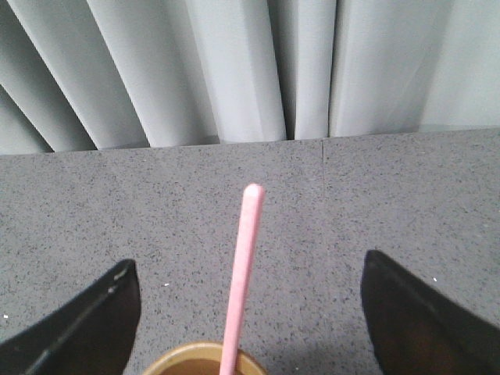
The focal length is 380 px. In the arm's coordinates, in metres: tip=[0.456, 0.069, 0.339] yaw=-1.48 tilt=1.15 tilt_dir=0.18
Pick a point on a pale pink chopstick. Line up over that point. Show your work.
Pale pink chopstick: pixel (252, 202)
Where the gripper would land: below the image
Offset right in the image ~ -0.003 m
Offset up in the image ~ 0.042 m
Image right, in the arm's axes = (cos(yaw), sin(yaw)) = (cos(-1.48), sin(-1.48)) = (0.091, -0.996)
Image up, in the arm's axes = (-sin(yaw), cos(yaw)) = (0.996, 0.091)
Move = offset right * image right + offset up * image up = -0.003 * (0.091, -0.996) + 0.042 * (0.996, 0.091) = (0.042, 0.007) m
New position = tip + move = (0.456, 0.069) + (0.042, 0.007) = (0.498, 0.076) m
Length of the move = sqrt(0.042**2 + 0.007**2) = 0.043 m
Lined up before the move (within 0.02 m)? 0.043 >= 0.02, so no
